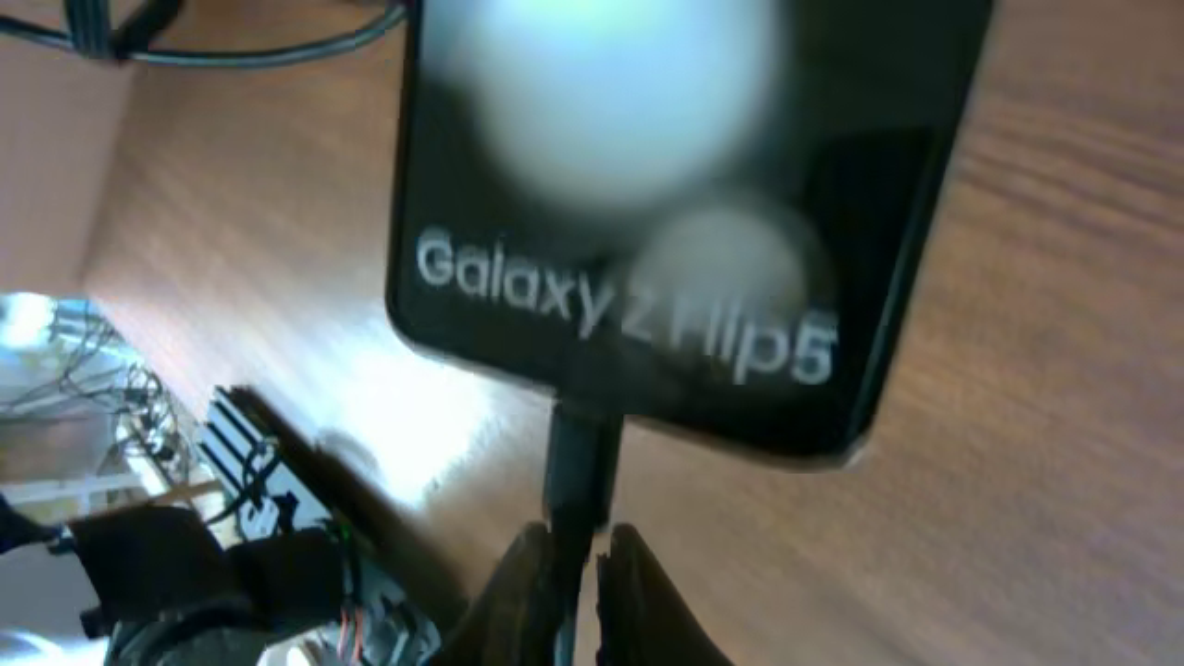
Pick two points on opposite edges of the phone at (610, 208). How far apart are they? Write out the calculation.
Real span ≈ 6.8 cm
Edges: (395, 191), (928, 234)
Span in pixels = √((928 - 395)² + (234 - 191)²) = 535 px
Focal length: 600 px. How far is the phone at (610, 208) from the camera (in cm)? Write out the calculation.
Depth = focal length × real span / span in pixels = 600 × 6.8 / 535 = 7.6 cm
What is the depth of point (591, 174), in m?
0.07
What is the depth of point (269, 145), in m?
0.51
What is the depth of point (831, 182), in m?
0.06
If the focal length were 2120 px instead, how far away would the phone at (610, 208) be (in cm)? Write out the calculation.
Depth = focal length × real span / span in pixels = 2120 × 6.8 / 535 = 26.9 cm
